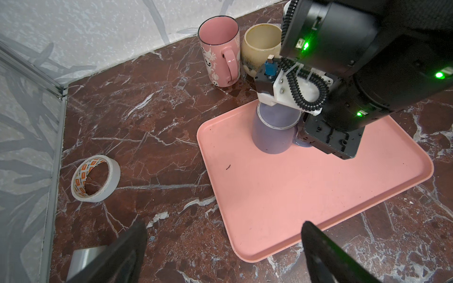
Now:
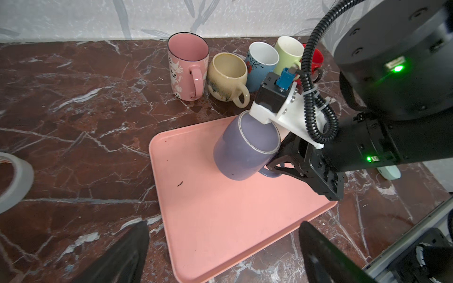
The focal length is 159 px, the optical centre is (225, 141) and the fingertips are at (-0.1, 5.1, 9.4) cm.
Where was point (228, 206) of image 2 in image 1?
[279, 185]
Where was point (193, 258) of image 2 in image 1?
[249, 236]
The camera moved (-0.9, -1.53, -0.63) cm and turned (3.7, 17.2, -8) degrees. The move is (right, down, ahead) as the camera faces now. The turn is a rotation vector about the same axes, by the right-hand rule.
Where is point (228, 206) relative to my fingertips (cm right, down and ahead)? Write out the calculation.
In image 1: (279, 185)
Lens distortion: small
With the camera's turn undone = (279, 185) rotated by (-3.7, -17.2, 8) degrees = (223, 198)
Shift in y = 198 - 206 = -8 px, too small to triangulate
Estimated depth: about 31.9 cm
Right of the camera: about 0.6 cm
Down from the camera: about 12.3 cm
From the fingertips = (right, down, depth) - fingertips = (0.6, 12.3, 31.9) - (-0.1, 5.1, 9.4) = (0.7, 7.2, 22.5) cm
Between the fingers? no
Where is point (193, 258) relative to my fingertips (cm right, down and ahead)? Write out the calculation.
In image 1: (249, 236)
Lens distortion: small
With the camera's turn undone = (249, 236) rotated by (-3.7, -17.2, 8) degrees = (186, 251)
Shift in x = 186 - 193 = -7 px, too small to triangulate
Estimated depth: about 27.0 cm
Right of the camera: about -5.4 cm
Down from the camera: about 18.7 cm
From the fingertips = (right, down, depth) - fingertips = (-5.4, 18.7, 27.0) - (-0.1, 5.1, 9.4) = (-5.3, 13.6, 17.6) cm
Between the fingers? no
